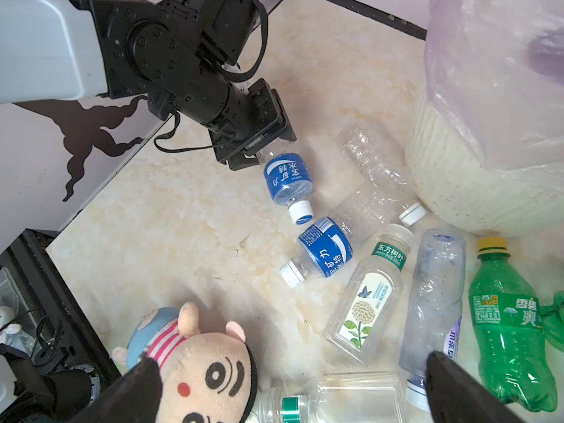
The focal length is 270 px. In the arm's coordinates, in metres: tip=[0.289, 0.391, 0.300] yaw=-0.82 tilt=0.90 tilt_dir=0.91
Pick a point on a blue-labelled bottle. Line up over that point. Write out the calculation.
Blue-labelled bottle: at (287, 178)
Going straight down, the gripper lands at: (332, 348)
Gap right in the picture ≈ -0.044 m
Gap up in the picture ≈ 0.198 m
Picture right, in the arm's axes = (cos(yaw), sin(yaw)) = (cos(-0.82), sin(-0.82)) = (0.682, -0.731)
Picture up, in the arm's axes = (-sin(yaw), cos(yaw)) = (0.731, 0.682)
Move = gap right * picture right + gap up * picture up = -0.044 * (0.682, -0.731) + 0.198 * (0.731, 0.682) = (0.115, 0.167) m
New position = tip + move = (0.289, 0.391) + (0.115, 0.167) = (0.404, 0.558) m
Distance to move = sqrt(0.115^2 + 0.167^2) = 0.203 m
Lined up before moving (within 0.02 m)? 0.203 >= 0.02, so no
